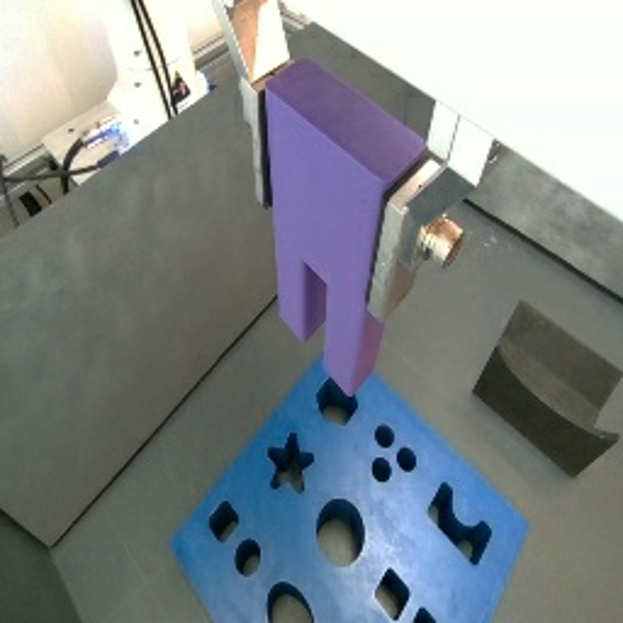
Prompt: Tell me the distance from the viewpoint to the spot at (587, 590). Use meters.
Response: 0.36 m

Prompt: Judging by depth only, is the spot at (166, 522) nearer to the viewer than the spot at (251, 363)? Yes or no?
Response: yes

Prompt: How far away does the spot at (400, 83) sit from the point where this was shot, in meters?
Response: 0.64 m

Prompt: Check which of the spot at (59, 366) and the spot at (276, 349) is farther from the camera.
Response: the spot at (276, 349)

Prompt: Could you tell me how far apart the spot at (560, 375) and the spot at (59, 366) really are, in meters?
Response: 0.55 m

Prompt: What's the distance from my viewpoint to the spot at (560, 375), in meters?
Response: 0.45 m

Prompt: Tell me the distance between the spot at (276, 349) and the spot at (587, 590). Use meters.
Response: 0.37 m

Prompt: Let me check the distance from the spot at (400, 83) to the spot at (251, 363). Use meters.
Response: 0.44 m

